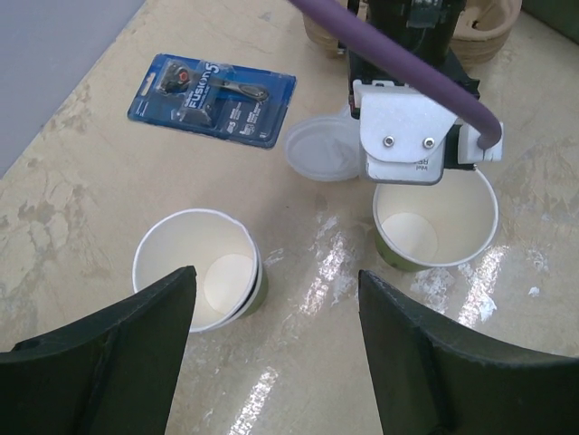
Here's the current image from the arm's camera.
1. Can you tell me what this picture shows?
A gripper's dark fingers reach over a pale, shiny surface with two round white-lined containers, a razor in blue packaging, a clear lid-like piece and some mechanical equipment.
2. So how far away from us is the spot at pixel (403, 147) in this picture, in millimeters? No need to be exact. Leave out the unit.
175
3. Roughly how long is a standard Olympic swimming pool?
About 50 metres
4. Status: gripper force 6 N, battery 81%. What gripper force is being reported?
The reported gripper force is 6 N.
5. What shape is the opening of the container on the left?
Its opening is round.
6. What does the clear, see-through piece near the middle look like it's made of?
It looks like it's made of clear plastic.
